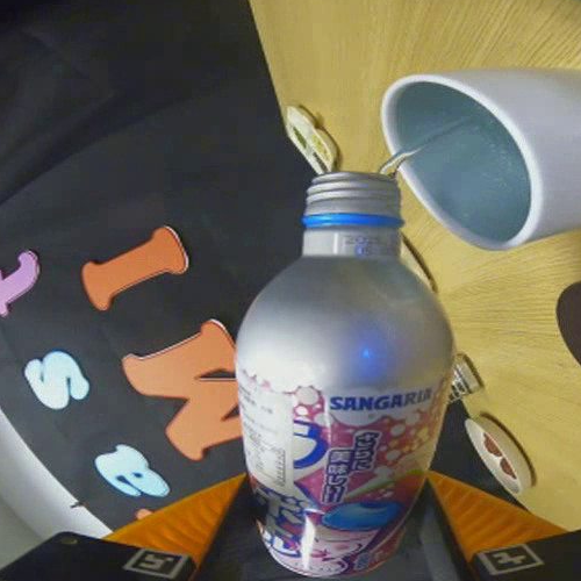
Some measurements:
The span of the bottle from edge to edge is 58 mm.
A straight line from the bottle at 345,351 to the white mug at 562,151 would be 78 mm long.
